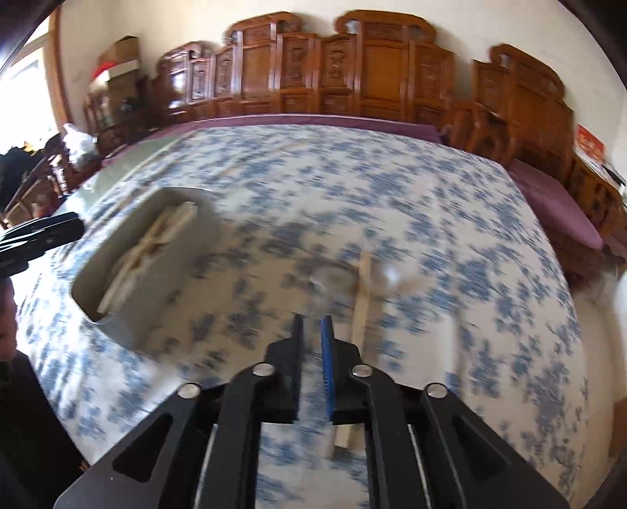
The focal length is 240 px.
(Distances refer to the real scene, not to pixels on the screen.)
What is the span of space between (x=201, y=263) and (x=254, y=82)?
53.17 inches

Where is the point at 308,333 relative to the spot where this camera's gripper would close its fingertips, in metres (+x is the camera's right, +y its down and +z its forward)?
(-0.004, 0.023, 0.076)

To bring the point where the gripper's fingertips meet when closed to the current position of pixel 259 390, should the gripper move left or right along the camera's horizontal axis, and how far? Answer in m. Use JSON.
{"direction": "left", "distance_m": 0.018}

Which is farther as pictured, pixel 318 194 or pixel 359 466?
pixel 318 194

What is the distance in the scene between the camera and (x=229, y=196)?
358 mm

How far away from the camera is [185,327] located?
20.9 centimetres

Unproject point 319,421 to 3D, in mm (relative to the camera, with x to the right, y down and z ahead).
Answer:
(6, 117, 153)

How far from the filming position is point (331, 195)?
1.122ft

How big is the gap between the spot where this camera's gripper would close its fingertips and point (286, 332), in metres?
0.083

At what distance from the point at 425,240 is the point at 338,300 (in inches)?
5.51

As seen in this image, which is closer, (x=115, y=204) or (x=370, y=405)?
(x=370, y=405)

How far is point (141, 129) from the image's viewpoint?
1308 mm

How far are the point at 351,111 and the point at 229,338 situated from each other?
4.020ft

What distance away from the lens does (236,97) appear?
1.161m

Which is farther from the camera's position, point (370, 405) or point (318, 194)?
point (318, 194)

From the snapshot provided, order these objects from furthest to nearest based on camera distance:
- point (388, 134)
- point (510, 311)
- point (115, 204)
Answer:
point (388, 134) → point (115, 204) → point (510, 311)

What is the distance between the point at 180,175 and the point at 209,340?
0.395m

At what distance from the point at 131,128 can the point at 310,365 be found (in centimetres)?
204.1

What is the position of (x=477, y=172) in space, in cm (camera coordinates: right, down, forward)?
(36.4, -20.2, 41.4)

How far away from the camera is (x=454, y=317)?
8.01 inches

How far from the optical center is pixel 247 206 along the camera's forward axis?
0.334 m

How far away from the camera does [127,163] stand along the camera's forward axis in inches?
23.21

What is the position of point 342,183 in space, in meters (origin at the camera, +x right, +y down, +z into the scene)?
(0.048, -0.128, 0.366)

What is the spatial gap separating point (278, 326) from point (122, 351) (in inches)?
6.94

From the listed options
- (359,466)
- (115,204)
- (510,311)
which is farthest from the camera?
(115,204)

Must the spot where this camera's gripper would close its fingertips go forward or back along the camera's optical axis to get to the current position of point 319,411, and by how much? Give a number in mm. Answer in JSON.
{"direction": "forward", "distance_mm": 29}

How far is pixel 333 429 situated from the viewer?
14.9 cm
